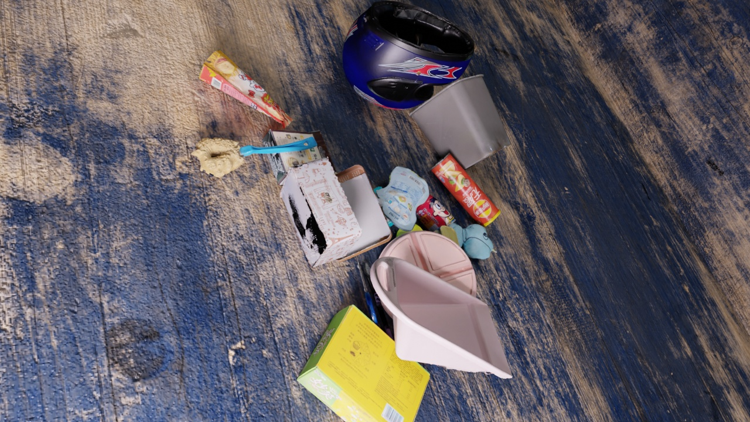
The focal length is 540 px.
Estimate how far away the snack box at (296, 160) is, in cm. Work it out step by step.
Edges: (268, 159), (323, 138)
True size across the view ≈ 12.5 cm
Size in the image = √((323 - 268)² + (159 - 138)²) = 59 px
Distance from the camera = focal length × true size / size in the image = 540 × 12.5 / 59 = 114.4 cm
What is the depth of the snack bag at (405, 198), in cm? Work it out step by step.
Edges: (421, 177), (388, 219)
True size across the view ≈ 12.1 cm
Size in the image = √((421 - 388)² + (219 - 177)²) = 53 px
Distance from the camera = focal length × true size / size in the image = 540 × 12.1 / 53 = 123.3 cm
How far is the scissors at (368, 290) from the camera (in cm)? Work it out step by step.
Edges: (361, 263), (376, 324)
True size across the view ≈ 12.5 cm
Size in the image = √((376 - 361)² + (324 - 263)²) = 63 px
Distance from the camera = focal length × true size / size in the image = 540 × 12.5 / 63 = 107.1 cm
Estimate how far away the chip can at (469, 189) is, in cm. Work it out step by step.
Edges: (440, 161), (492, 222)
True size across the view ≈ 21.8 cm
Size in the image = √((492 - 440)² + (222 - 161)²) = 80 px
Distance from the camera = focal length × true size / size in the image = 540 × 21.8 / 80 = 147.2 cm
